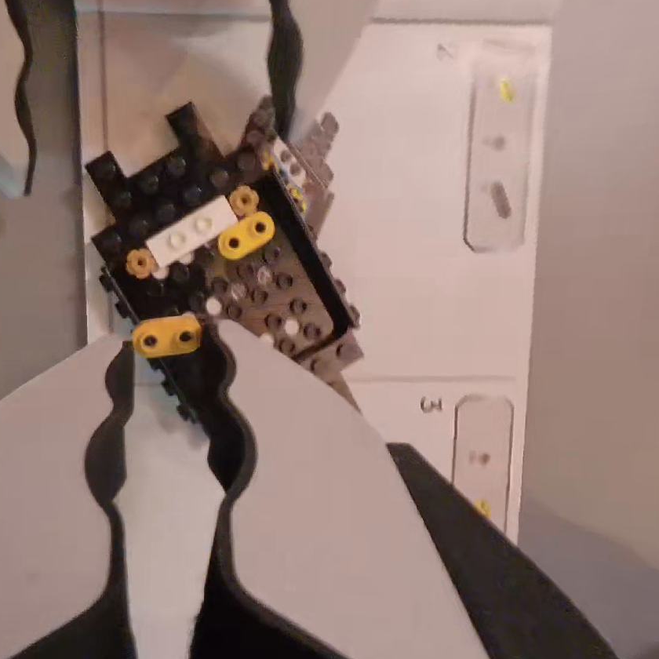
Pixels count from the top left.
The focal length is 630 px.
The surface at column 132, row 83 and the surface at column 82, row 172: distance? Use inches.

Close to 1.0 in.

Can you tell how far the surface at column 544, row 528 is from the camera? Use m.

The camera is 0.211 m from the surface at column 544, row 528.

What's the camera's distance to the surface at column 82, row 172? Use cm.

That's 16.5 cm.

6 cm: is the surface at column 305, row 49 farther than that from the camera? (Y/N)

Y

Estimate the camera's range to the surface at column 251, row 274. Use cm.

I'd estimate 17.5 cm.

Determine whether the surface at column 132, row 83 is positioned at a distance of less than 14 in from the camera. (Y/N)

Y

